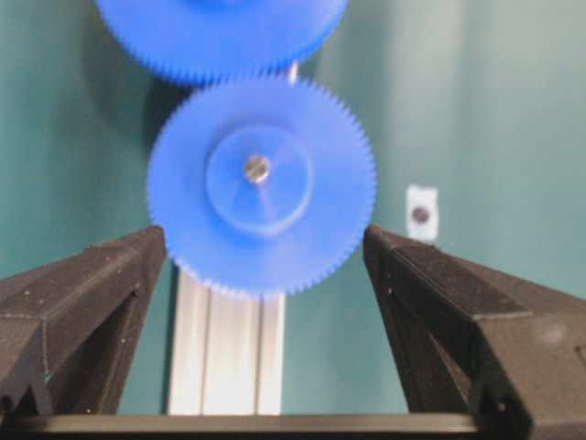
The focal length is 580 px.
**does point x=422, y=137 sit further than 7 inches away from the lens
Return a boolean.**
True

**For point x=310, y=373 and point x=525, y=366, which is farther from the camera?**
Point x=310, y=373.

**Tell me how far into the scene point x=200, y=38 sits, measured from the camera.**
13.1 inches.

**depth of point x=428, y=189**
14.4 inches.

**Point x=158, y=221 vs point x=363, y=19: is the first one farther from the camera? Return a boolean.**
False

